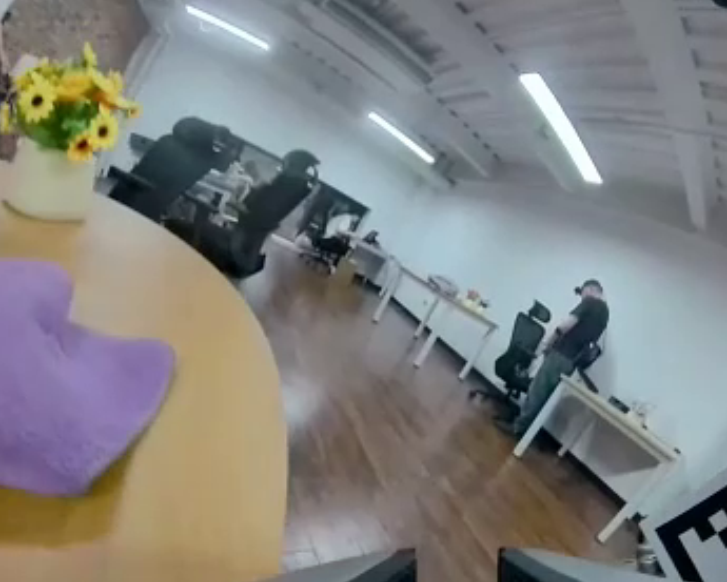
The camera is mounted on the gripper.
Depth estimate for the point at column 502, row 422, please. Roughly 2.43 meters.
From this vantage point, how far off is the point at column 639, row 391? Roughly 1.96 meters.
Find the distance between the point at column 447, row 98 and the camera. Roughly 3.90 meters.
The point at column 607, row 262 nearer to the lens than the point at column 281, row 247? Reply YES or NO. YES.
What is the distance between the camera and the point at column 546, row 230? Roughly 3.45 meters.
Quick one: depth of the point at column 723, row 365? Roughly 1.44 meters.
